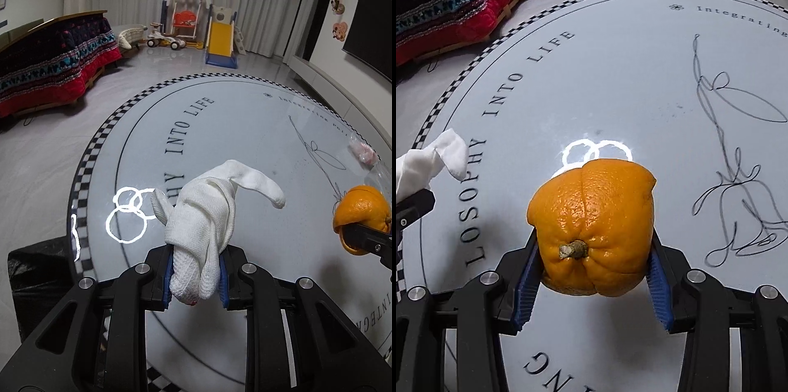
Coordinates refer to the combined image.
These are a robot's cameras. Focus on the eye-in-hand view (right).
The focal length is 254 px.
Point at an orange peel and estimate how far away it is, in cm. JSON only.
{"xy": [594, 223], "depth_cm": 9.1}
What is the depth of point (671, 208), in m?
0.195
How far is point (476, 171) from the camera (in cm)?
25.1
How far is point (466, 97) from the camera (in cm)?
32.3
